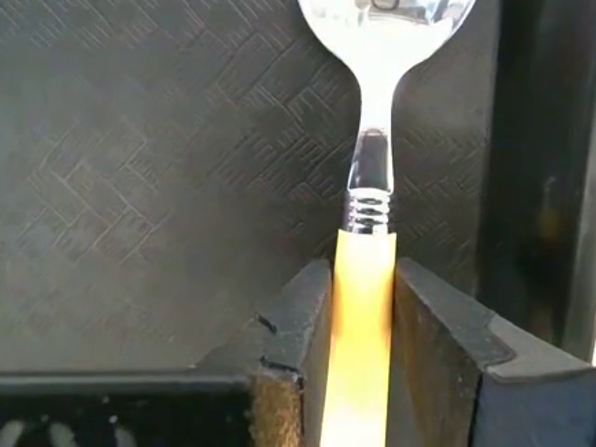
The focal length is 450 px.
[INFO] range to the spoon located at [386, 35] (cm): 9.8
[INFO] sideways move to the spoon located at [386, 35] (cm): right: 0.3
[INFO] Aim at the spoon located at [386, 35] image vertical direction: up
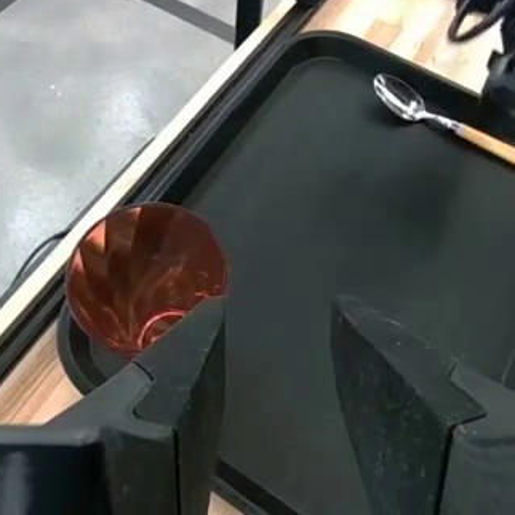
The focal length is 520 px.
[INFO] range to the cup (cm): 34.5
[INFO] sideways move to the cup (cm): left: 7.0
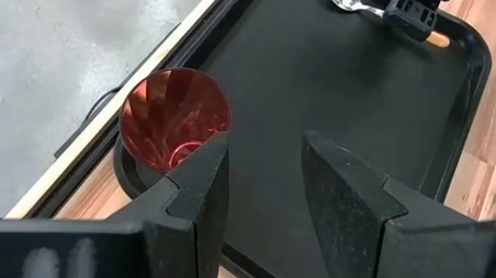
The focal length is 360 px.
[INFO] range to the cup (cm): 34.9
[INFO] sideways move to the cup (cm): left: 7.1
